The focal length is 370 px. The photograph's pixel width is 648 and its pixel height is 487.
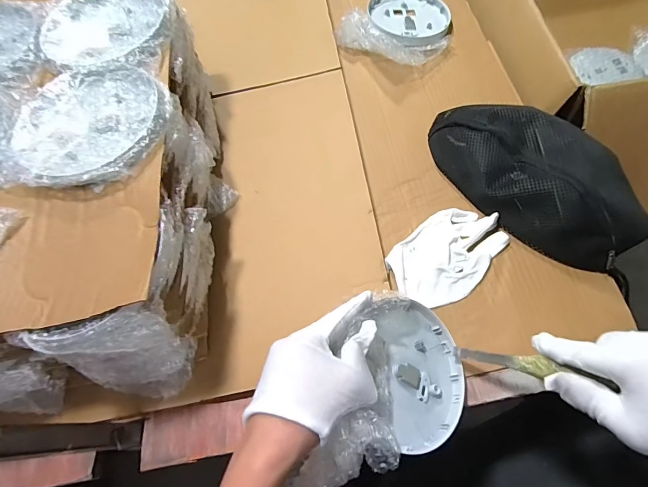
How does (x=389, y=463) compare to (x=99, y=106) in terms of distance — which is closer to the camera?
(x=389, y=463)

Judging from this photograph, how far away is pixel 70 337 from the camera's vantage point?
0.298m

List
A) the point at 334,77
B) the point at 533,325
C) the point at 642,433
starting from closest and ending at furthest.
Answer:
the point at 642,433
the point at 533,325
the point at 334,77

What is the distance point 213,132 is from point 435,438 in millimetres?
443

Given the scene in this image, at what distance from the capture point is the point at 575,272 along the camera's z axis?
39.7 centimetres

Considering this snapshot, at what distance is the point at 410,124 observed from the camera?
20.48 inches

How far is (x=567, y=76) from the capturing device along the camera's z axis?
45.2 cm

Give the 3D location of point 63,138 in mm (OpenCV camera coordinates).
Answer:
(-243, -100, 376)

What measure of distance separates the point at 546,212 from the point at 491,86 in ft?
0.793

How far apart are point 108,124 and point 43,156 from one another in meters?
0.061

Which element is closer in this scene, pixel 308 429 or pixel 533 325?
pixel 308 429

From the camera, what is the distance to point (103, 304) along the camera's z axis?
30.3 cm

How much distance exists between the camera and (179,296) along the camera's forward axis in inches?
13.66

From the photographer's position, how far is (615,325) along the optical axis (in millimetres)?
366

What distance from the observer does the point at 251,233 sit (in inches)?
18.13

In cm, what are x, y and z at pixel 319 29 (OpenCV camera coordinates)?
(-0.4, -33.8, 58.0)

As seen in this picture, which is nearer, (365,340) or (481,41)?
(365,340)

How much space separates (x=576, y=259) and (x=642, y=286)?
820mm

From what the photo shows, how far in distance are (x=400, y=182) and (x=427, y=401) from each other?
0.887ft

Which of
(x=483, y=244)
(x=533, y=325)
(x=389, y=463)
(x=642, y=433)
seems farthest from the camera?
(x=483, y=244)

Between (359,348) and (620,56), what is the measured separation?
785mm

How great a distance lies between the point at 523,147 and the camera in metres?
0.413

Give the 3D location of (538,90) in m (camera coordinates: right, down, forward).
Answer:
(0.310, -0.221, 0.495)
